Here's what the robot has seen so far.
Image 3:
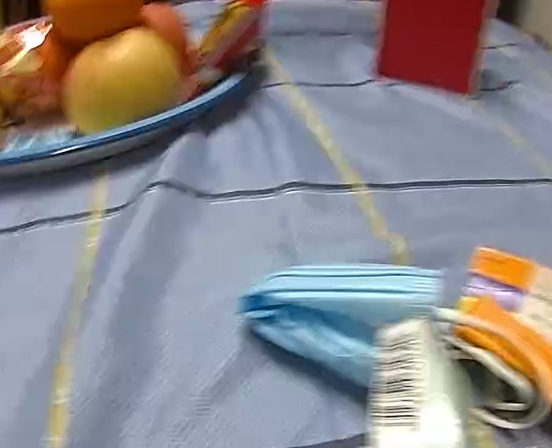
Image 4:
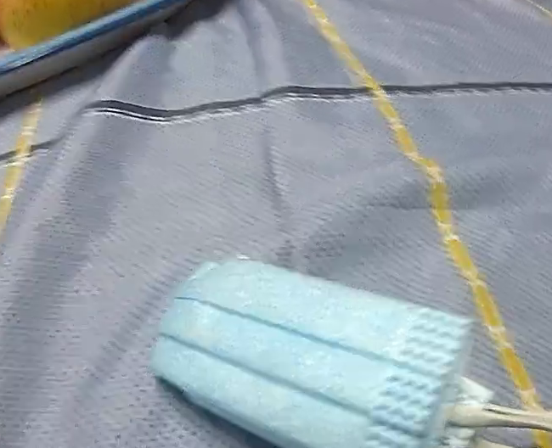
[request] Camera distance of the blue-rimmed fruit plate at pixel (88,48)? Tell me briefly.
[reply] 0.23 m or so.
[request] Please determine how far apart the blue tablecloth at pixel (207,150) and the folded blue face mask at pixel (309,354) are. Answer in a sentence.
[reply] I get 0.11 m.
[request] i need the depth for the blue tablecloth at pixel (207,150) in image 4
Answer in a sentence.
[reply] It's 0.19 m away.
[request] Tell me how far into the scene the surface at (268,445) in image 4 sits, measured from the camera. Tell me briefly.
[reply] Around 0.11 m.
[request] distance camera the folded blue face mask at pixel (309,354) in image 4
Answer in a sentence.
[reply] I'd estimate 0.10 m.
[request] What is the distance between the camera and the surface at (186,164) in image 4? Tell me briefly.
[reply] Somewhere near 0.18 m.
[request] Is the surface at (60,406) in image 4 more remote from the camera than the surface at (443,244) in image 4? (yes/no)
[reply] no
